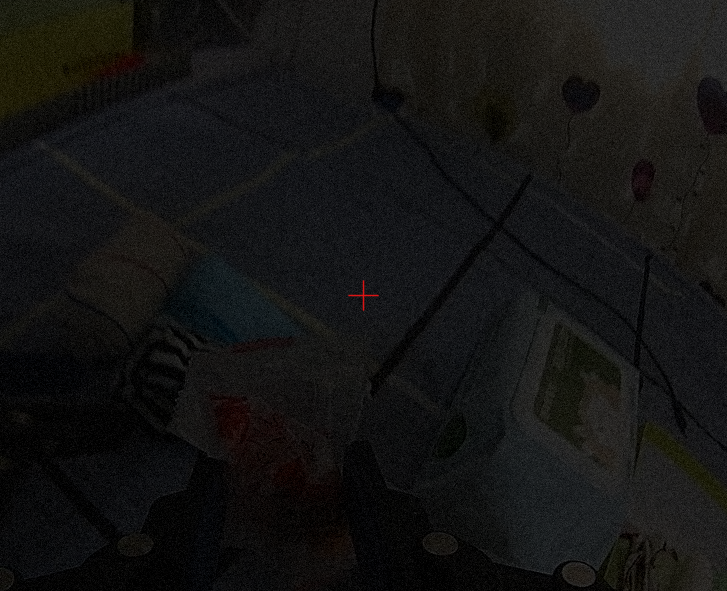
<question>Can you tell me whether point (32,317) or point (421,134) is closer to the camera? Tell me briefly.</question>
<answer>Point (32,317).</answer>
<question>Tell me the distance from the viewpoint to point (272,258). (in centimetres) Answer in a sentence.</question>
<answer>It's 29.7 centimetres away.</answer>
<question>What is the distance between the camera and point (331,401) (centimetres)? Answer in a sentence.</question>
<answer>Its depth is about 12.0 centimetres.</answer>
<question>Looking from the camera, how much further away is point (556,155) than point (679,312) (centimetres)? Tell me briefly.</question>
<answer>9.1 centimetres more distance.</answer>
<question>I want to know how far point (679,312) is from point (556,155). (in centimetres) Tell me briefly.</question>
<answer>Just about 22.1 centimetres.</answer>
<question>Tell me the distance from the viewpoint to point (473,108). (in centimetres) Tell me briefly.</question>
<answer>52.2 centimetres.</answer>
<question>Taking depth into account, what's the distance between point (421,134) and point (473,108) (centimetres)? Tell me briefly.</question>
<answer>Looks like 8.7 centimetres.</answer>
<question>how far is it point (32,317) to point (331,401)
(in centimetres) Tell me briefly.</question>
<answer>Just about 20.0 centimetres.</answer>
